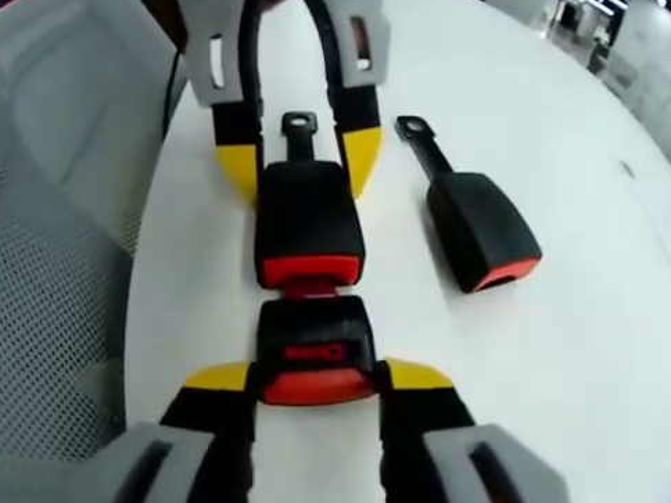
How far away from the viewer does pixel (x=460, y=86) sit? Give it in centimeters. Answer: The depth is 29.0 cm.
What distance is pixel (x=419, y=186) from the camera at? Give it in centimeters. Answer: It's roughly 19.5 cm from the lens.
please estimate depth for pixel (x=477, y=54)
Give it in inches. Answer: It's 14.8 in away.
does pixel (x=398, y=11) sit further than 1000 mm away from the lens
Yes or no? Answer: No.
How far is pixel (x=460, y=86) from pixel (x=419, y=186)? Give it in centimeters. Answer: Looks like 20.2 cm.
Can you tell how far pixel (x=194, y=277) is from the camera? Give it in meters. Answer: It's roughly 0.148 m from the lens.
